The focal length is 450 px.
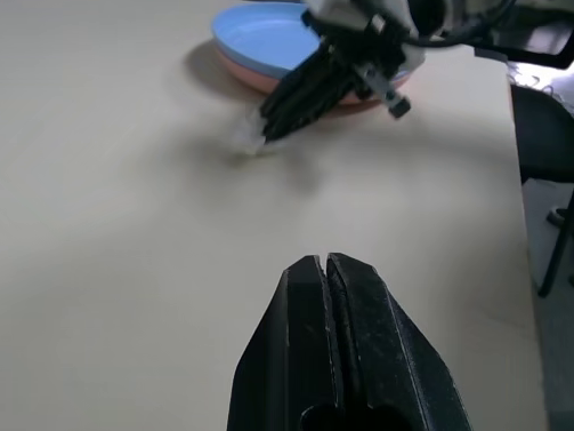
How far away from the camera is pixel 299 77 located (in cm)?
28.9

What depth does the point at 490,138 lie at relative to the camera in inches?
14.95

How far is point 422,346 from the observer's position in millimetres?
69

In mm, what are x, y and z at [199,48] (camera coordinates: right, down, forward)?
(-89, -168, 457)

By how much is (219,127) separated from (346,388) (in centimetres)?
30.1

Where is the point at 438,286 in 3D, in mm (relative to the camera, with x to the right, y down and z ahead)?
(83, 39, 244)

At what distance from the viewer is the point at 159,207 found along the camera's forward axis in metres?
0.27

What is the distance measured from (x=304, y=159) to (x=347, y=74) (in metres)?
0.07

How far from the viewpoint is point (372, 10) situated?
9.03 inches

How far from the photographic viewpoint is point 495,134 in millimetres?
386

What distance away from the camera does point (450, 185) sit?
31.8 centimetres

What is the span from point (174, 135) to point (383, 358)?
29.4cm

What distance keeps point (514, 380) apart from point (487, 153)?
20.8 cm

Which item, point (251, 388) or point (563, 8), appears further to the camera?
point (563, 8)

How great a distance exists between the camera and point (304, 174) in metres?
0.31

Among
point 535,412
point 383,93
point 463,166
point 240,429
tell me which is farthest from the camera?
point 463,166
